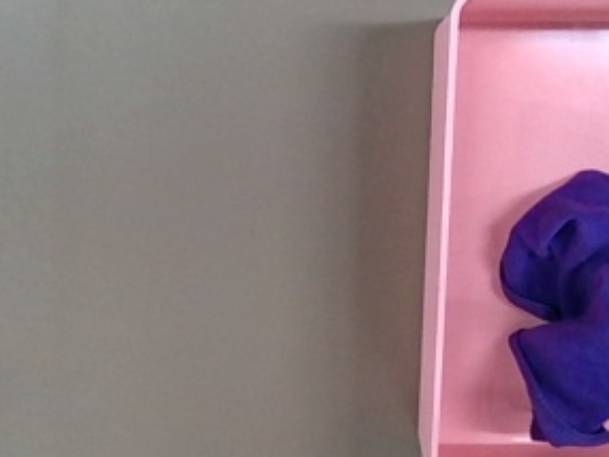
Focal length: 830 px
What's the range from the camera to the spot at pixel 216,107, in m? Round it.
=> 0.56 m
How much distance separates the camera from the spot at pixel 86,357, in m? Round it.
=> 0.59 m
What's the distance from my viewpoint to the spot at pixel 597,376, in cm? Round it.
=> 54 cm
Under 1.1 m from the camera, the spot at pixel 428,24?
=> yes
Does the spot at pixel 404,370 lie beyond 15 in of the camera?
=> yes
